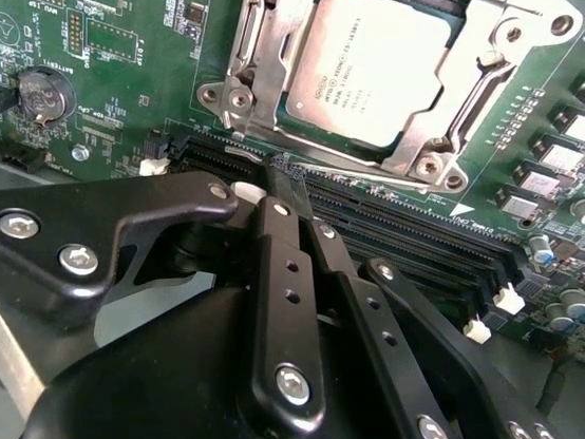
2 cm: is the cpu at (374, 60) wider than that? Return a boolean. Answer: true
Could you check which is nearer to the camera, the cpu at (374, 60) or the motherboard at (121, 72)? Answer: the cpu
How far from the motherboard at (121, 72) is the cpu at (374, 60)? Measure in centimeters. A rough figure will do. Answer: 9 cm
